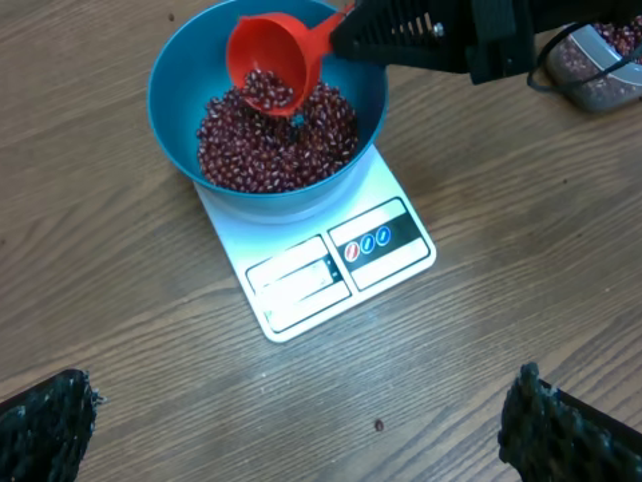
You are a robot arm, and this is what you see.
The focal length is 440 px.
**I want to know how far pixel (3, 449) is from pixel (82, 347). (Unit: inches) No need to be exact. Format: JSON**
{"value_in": 12}

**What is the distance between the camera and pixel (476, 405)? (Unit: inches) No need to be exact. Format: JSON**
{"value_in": 13}

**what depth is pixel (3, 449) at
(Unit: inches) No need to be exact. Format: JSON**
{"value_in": 3}

